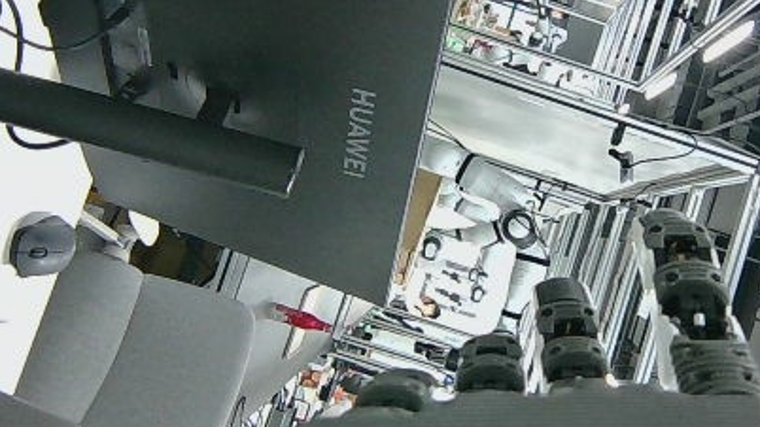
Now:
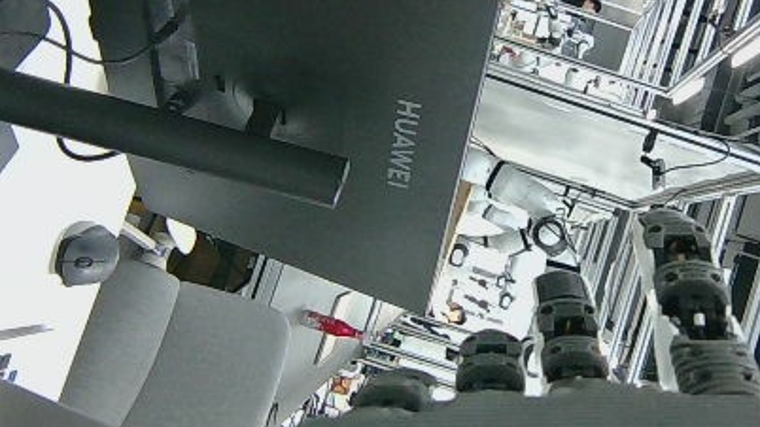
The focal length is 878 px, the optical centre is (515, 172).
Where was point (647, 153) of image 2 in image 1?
[615, 147]
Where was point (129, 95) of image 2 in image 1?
[81, 82]
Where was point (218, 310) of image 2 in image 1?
[182, 303]
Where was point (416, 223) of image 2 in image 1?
[374, 213]
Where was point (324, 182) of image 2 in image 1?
[278, 171]
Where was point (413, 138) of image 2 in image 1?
[368, 127]
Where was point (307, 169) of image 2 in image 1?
[261, 158]
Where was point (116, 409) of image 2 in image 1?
[77, 402]
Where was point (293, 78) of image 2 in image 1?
[247, 66]
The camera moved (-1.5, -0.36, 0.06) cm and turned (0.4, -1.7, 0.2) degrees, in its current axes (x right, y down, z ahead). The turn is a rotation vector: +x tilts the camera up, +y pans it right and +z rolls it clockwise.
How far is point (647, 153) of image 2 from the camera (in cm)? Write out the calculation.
Match in image 1: (615, 147)
Lens distortion: small
Without the rotation = (615, 147) rotated by (-0.4, 1.7, -0.2) degrees = (641, 153)
Disparity in x = 641 - 647 = -6 px, too small to triangulate
Depth by eye ~ 227.5 cm
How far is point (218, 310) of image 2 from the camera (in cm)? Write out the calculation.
Match in image 1: (182, 303)
Lens distortion: small
Without the rotation = (182, 303) rotated by (-0.4, 1.7, -0.2) degrees = (212, 309)
Disparity in x = 212 - 218 = -6 px, too small to triangulate
Depth by eye ~ 181.0 cm
